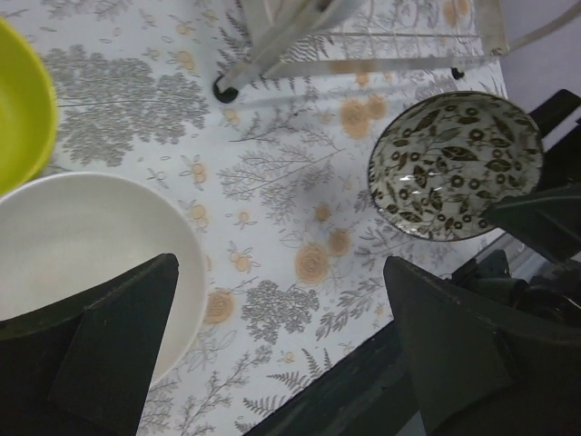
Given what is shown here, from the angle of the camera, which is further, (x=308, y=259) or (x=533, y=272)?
(x=533, y=272)

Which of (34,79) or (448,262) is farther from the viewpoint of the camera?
(448,262)

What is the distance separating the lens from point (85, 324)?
8.3cm

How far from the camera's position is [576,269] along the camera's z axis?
40.7 centimetres

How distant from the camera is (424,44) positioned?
1.573 ft

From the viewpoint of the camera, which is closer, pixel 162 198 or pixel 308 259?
pixel 162 198

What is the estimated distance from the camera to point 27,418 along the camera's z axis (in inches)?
2.67

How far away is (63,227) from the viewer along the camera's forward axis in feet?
0.778

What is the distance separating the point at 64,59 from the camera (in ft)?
0.825

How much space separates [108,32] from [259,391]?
0.322 m

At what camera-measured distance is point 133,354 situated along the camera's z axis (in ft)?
0.356

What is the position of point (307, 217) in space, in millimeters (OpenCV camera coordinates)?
(24, -4, 359)

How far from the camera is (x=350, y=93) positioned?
0.400 m

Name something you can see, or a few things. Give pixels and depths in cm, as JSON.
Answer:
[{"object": "white bowl", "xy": [82, 236], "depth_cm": 25.0}, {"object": "lime-green bowl", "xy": [18, 109], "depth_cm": 20.1}]

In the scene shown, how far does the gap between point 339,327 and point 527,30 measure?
1.887 feet

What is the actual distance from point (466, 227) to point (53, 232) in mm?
298

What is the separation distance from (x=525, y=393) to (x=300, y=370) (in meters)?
0.304

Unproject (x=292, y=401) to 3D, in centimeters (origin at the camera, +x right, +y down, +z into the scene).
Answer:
(0.9, 17.3, 33.9)
